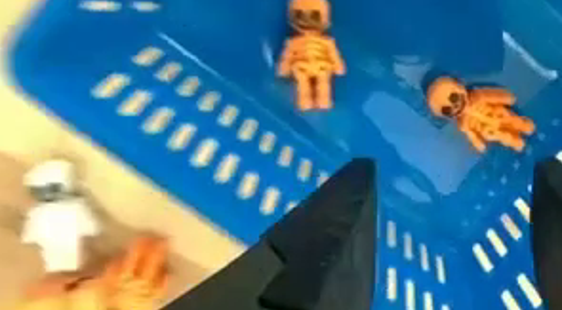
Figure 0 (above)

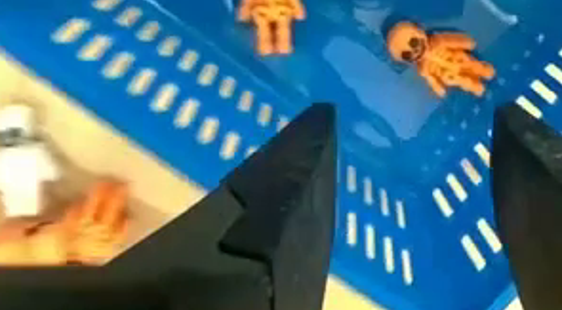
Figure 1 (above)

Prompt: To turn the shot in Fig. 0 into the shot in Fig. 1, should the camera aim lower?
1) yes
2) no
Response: 1

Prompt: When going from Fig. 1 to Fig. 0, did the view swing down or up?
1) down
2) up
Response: 2

